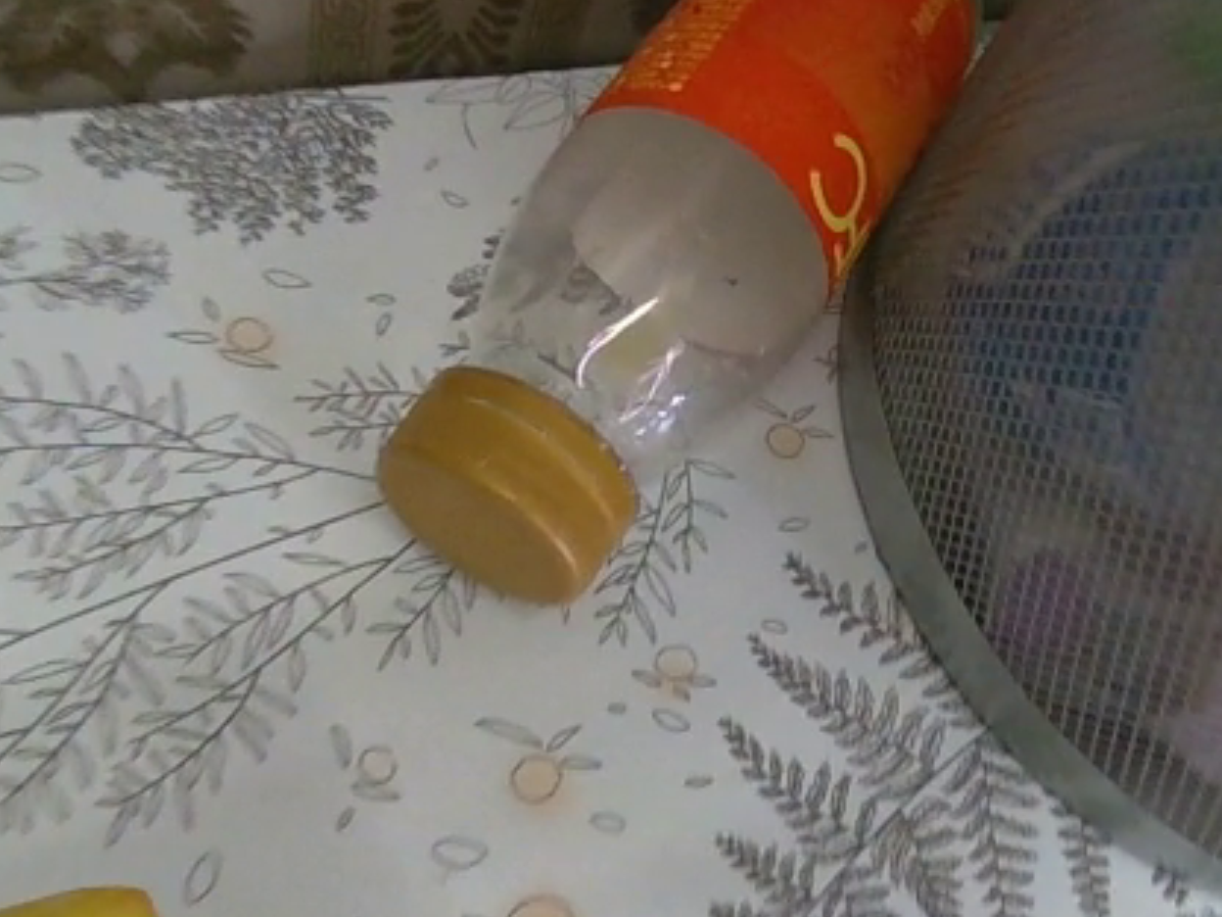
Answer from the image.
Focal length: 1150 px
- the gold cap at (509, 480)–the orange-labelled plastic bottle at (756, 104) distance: 7.9 cm
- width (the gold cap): 3.8 cm
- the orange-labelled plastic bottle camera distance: 19.5 cm
